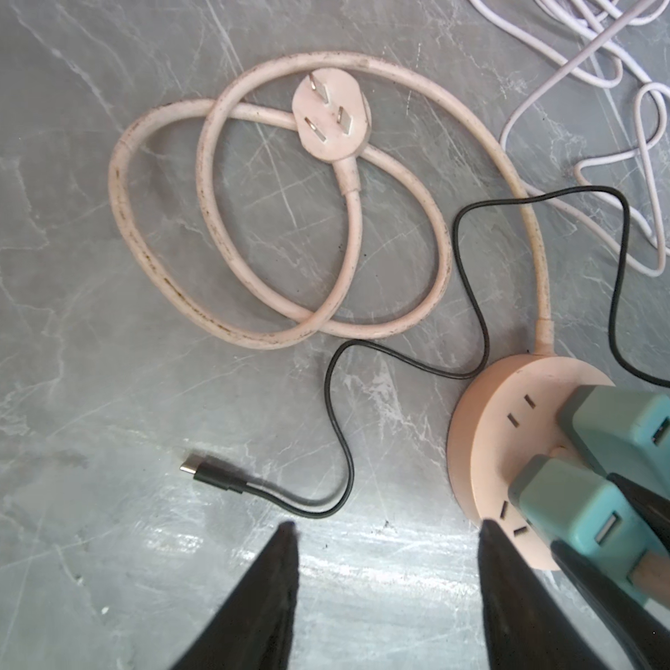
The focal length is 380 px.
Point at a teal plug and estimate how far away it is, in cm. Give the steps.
Location: (572, 506)
Edges: (574, 549), (615, 486)
Size in the image = √((615 - 574)² + (549 - 486)²) = 75 px
True size ≈ 2.5 cm
Depth = focal length · true size / size in the image = 380 · 2.5 / 75 = 12.7 cm
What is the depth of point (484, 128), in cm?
20.5
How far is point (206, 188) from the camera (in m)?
0.168
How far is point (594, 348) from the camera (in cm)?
23.5
